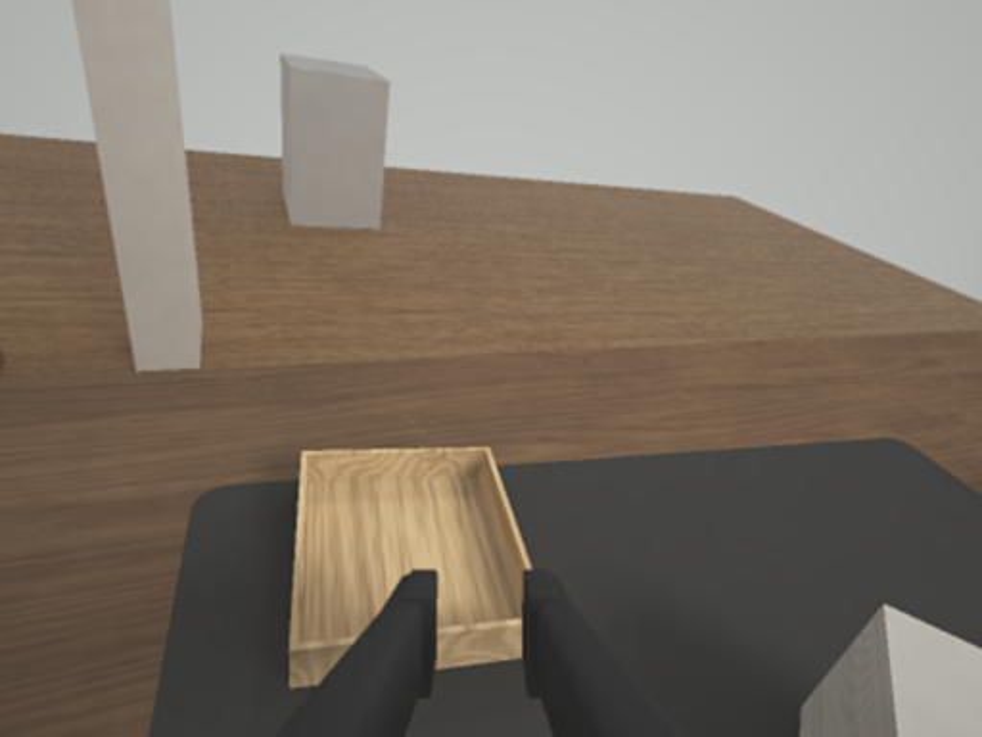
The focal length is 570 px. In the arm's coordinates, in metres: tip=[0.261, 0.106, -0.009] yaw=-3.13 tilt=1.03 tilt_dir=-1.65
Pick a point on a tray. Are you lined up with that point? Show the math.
Tray: at (396, 534)
Where the gripper would land, going straight down: (453, 723)
Offset right in the picture ≈ -0.028 m
Offset up in the picture ≈ 0.075 m
Picture right, in the arm's axes = (cos(yaw), sin(yaw)) = (cos(-3.13), sin(-3.13)) = (-1.000, -0.012)
Picture up, in the arm's axes = (-sin(yaw), cos(yaw)) = (0.012, -1.000)
Move = offset right × picture right + offset up × picture up = -0.028 × (-1.000, -0.012) + 0.075 × (0.012, -1.000) = (0.029, -0.075) m
New position = tip + move = (0.261, 0.106) + (0.029, -0.075) = (0.290, 0.031) m
Length of the move = √(0.029² + (-0.075)²) = 0.080 m
Lined up (within 0.02 m)? 0.080 ≥ 0.02, so no
